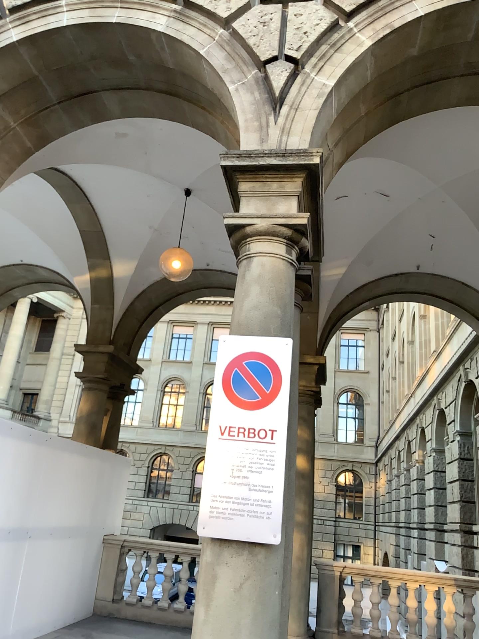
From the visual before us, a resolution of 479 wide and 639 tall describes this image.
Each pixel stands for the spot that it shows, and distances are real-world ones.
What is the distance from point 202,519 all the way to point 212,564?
0.20 meters

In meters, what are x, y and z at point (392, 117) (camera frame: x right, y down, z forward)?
(1.24, -1.58, 4.31)

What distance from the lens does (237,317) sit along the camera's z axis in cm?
307

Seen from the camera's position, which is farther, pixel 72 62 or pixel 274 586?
pixel 72 62

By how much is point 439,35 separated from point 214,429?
3173 mm

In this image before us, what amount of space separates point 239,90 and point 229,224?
1.01 meters

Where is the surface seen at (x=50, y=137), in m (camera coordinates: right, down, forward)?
(-1.74, -1.61, 4.90)

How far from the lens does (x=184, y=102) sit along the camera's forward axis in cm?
449

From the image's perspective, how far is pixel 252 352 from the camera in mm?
2803

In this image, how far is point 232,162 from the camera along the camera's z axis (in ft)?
10.7

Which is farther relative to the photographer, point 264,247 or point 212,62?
point 212,62

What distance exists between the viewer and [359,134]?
4.25m

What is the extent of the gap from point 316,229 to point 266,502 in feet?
6.25

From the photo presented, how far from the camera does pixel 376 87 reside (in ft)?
13.1

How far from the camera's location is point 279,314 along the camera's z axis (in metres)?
3.01

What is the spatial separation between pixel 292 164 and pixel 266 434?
1.60 m

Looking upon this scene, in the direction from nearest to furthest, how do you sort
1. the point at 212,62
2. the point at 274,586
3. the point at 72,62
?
the point at 274,586, the point at 212,62, the point at 72,62

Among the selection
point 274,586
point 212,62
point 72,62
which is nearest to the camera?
point 274,586

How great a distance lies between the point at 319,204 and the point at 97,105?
2384mm

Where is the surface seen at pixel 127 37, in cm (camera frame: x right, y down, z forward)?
(-83, -206, 398)

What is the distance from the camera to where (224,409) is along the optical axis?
2.74m

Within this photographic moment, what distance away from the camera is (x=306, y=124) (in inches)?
132
